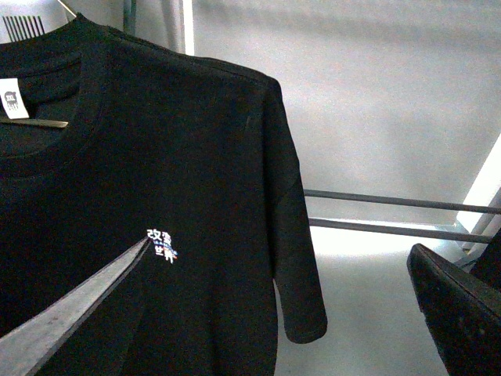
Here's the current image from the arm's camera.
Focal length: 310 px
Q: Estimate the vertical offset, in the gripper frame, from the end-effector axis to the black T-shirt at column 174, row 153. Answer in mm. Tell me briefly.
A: Go 38 millimetres down.
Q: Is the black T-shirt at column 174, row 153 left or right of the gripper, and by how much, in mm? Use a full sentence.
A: With respect to the gripper tips, the lateral displacement of the black T-shirt at column 174, row 153 is 75 millimetres to the left.
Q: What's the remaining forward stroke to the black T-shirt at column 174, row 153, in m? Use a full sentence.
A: Along the tool axis, the black T-shirt at column 174, row 153 sits beyond the tool tip by 0.171 metres.
